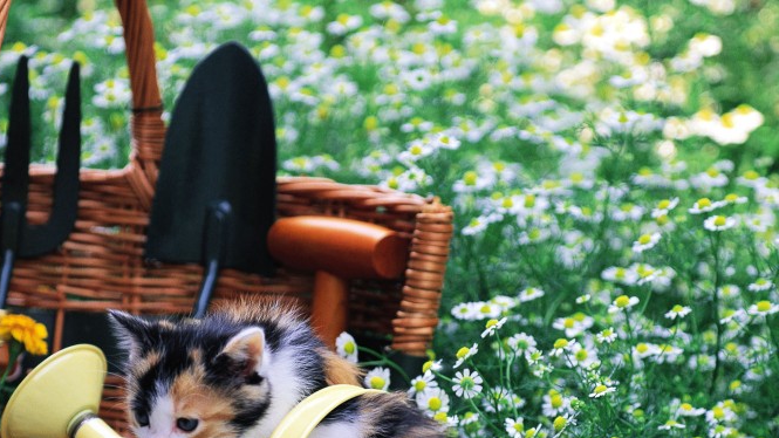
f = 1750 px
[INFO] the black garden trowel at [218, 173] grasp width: 6.6 cm.
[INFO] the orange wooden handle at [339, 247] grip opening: 3.1 cm.
